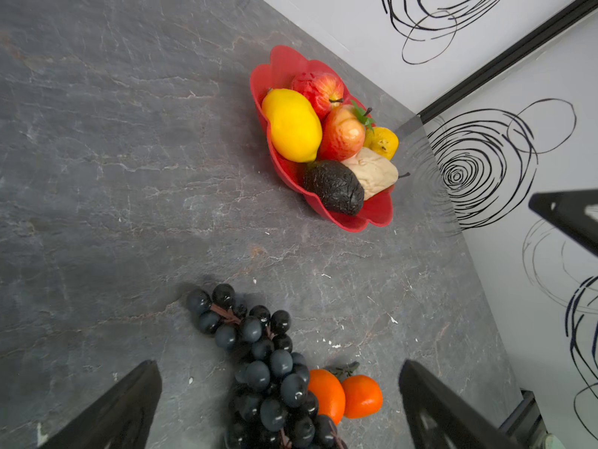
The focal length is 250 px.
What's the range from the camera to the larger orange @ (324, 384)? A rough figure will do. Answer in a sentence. It's about 8 inches away.
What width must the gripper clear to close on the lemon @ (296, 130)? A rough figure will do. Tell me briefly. About 2 inches across.
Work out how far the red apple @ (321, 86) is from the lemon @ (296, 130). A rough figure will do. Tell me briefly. Approximately 3 inches.
